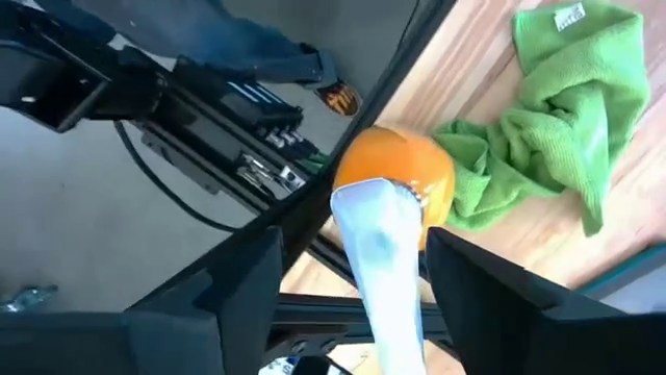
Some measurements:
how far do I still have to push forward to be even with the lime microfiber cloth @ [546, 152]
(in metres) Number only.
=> 0.163
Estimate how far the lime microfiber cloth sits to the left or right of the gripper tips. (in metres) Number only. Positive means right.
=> +0.160
